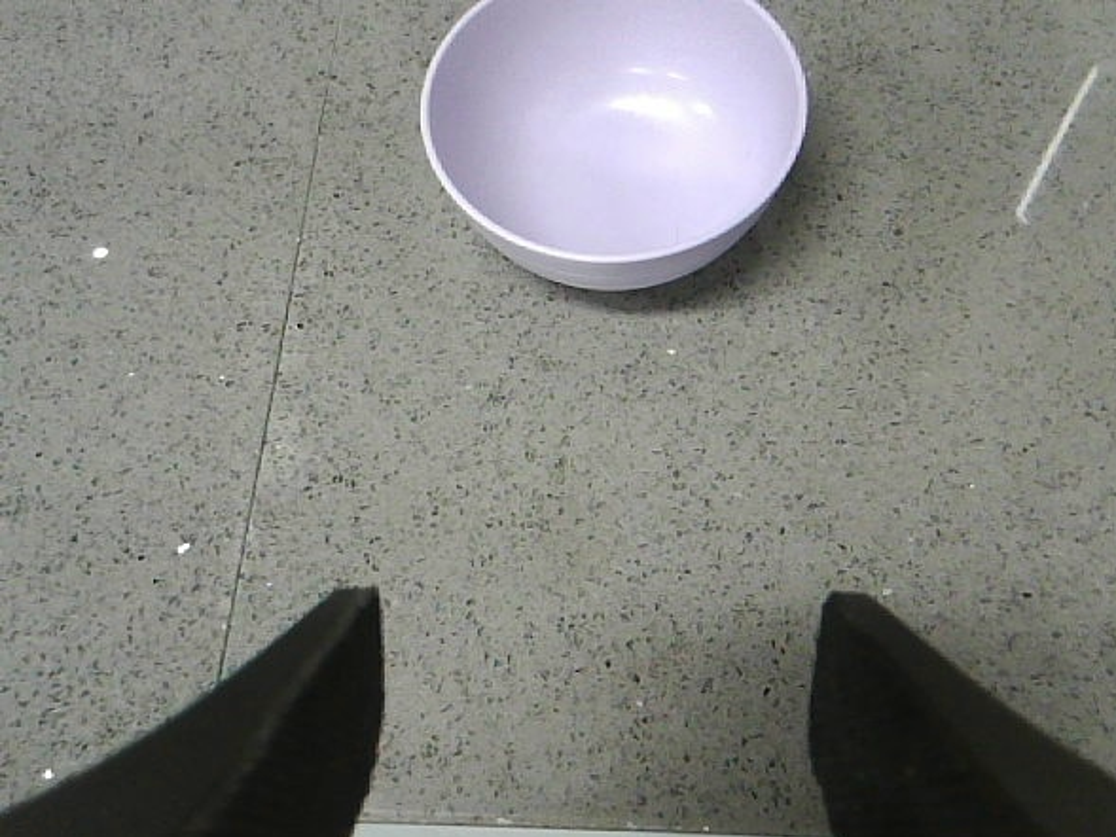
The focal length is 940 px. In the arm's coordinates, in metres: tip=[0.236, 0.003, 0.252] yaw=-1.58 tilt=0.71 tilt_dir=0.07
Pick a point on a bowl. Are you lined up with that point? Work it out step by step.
Bowl: at (612, 141)
Spot straight below the gripper: (630, 716)
Gap right in the picture ≈ -0.008 m
Gap up in the picture ≈ 0.219 m
Picture right, in the arm's axes = (cos(yaw), sin(yaw)) = (cos(-1.58), sin(-1.58)) = (-0.009, -1.000)
Picture up, in the arm's axes = (-sin(yaw), cos(yaw)) = (1.000, -0.009)
Move = gap right × picture right + gap up × picture up = -0.008 × (-0.009, -1.000) + 0.219 × (1.000, -0.009) = (0.219, 0.006) m
Goal = tip + move = (0.236, 0.003) + (0.219, 0.006) = (0.455, 0.009) m
Distance to move = √(0.219² + 0.006²) = 0.219 m
Lined up (within 0.02 m)? 0.219 ≥ 0.02, so no
